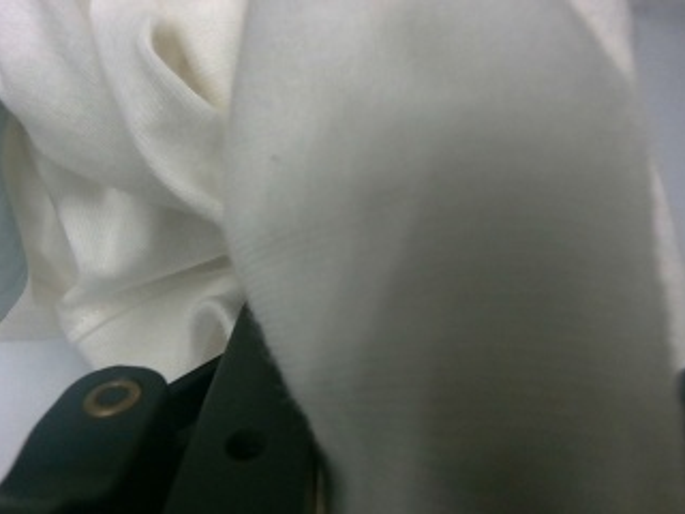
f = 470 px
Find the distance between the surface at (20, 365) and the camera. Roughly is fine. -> Approximately 0.14 meters.
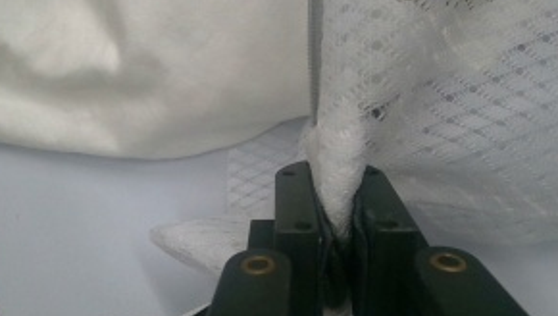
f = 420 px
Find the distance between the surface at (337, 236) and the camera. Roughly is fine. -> Approximately 0.09 meters.
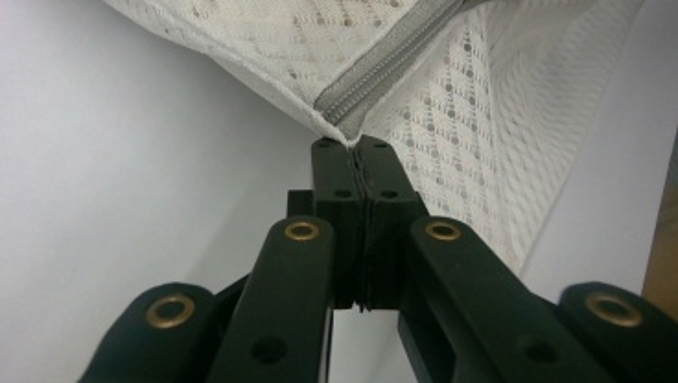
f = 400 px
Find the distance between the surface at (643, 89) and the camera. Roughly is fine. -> Approximately 0.21 meters.
